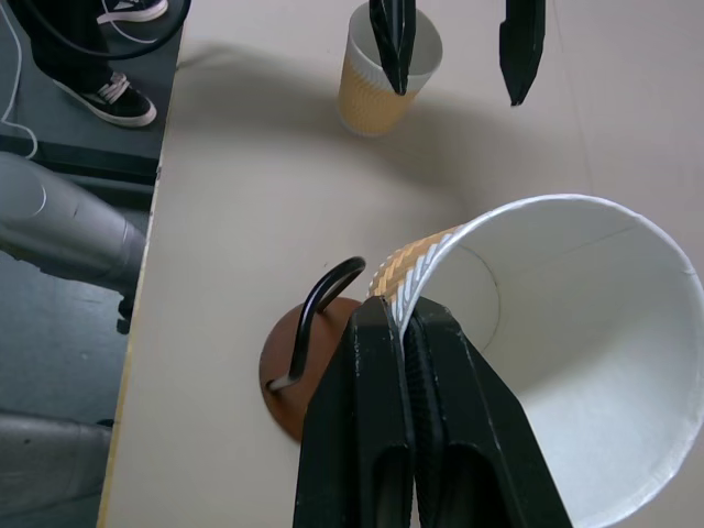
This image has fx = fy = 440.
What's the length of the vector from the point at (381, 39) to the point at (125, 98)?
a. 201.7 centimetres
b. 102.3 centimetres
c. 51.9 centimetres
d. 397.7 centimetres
b
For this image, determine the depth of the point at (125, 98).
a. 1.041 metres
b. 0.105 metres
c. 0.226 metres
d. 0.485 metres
a
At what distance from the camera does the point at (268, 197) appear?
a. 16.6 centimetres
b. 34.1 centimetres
b
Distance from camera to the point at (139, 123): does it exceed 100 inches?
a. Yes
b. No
b
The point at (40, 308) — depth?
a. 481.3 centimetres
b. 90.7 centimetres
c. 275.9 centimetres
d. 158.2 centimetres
b
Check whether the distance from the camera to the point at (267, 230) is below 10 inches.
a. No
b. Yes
a
